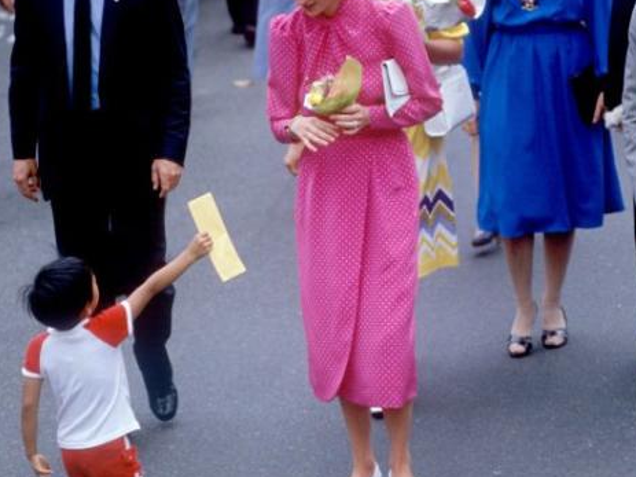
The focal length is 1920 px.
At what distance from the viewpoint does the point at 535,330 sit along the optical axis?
28.2 feet

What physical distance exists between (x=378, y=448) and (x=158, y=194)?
133cm

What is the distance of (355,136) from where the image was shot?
690 centimetres

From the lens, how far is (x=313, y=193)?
692 cm

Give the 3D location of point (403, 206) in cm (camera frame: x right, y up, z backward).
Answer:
(31, 11, -690)

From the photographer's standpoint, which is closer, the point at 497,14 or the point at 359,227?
the point at 359,227

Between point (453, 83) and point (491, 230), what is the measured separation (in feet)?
2.41

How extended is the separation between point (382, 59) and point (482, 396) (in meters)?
1.78

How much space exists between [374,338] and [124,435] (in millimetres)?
1084

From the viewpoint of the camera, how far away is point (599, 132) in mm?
8368

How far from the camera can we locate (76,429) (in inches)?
240

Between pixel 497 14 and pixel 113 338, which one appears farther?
pixel 497 14

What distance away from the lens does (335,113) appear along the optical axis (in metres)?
6.68

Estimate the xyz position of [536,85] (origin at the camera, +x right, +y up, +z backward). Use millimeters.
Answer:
(936, 654, -8220)

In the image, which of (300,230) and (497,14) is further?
(497,14)

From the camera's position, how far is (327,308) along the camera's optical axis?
6.86 metres

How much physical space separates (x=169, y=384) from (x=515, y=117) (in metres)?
1.88

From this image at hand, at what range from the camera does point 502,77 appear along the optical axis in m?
8.28

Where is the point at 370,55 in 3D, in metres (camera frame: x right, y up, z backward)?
(0.19, 0.65, -6.82)

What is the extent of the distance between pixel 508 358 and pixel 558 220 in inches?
25.3

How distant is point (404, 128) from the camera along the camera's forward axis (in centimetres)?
707
